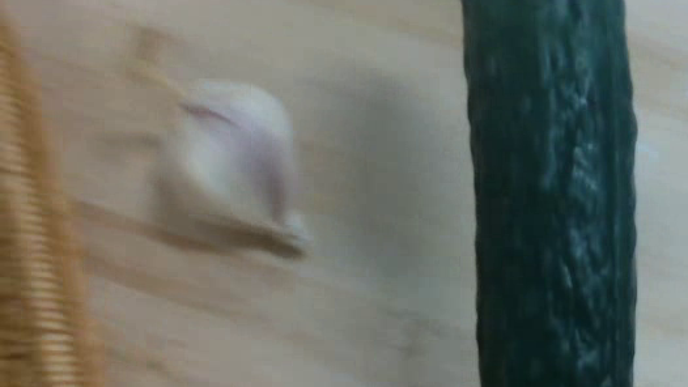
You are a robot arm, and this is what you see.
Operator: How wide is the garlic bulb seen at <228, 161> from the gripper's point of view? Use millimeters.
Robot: 42 mm
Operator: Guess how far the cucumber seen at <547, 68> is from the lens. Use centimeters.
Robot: 14.4 cm
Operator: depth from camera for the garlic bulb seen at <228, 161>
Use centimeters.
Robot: 24.8 cm
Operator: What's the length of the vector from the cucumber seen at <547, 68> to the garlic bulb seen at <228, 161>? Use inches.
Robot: 5.2 in
